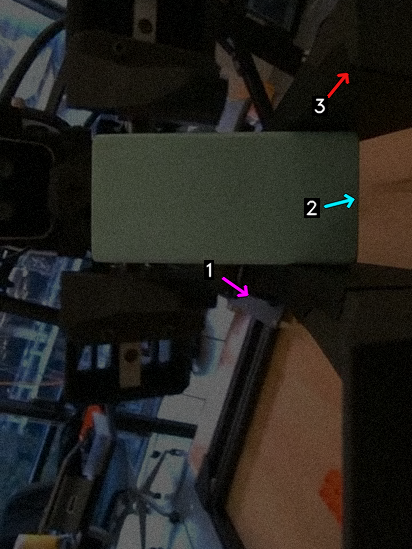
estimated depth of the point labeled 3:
0.06m.
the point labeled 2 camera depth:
0.08m.
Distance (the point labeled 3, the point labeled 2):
0.03m.
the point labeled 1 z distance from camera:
0.64m.
